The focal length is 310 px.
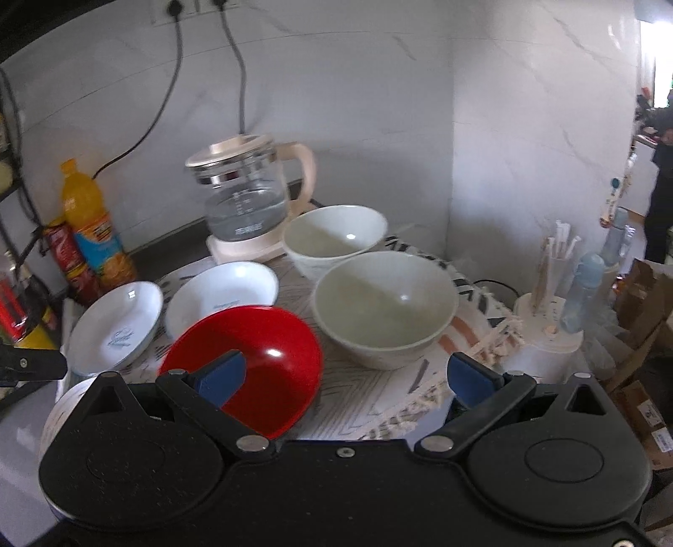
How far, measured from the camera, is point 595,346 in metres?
0.71

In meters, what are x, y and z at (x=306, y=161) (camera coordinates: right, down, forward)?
(-0.067, -0.203, 0.514)

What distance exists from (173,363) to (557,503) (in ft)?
1.09

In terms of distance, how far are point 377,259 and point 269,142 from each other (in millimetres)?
261

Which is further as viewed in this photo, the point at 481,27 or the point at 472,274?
the point at 472,274

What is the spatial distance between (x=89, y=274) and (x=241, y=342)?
40.1 cm

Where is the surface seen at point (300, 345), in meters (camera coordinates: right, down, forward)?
(-0.044, 0.066, 0.302)

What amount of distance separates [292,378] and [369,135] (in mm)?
671

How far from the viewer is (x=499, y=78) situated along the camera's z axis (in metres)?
0.69

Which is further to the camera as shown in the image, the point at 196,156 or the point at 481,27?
the point at 481,27

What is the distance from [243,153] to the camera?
0.42 m

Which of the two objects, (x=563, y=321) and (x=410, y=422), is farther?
(x=563, y=321)

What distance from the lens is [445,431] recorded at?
0.197ft

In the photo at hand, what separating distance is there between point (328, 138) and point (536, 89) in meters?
0.59

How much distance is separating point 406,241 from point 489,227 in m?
0.30

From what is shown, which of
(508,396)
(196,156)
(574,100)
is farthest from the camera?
(574,100)

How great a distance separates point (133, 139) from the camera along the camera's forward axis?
45.0 centimetres

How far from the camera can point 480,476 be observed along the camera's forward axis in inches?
1.74

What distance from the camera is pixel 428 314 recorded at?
35.3 cm

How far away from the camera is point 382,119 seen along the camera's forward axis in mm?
761

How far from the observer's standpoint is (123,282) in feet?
1.59

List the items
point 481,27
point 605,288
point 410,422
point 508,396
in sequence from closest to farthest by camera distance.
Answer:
1. point 508,396
2. point 410,422
3. point 481,27
4. point 605,288

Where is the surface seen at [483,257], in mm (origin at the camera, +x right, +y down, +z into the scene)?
(508, -79, 1078)
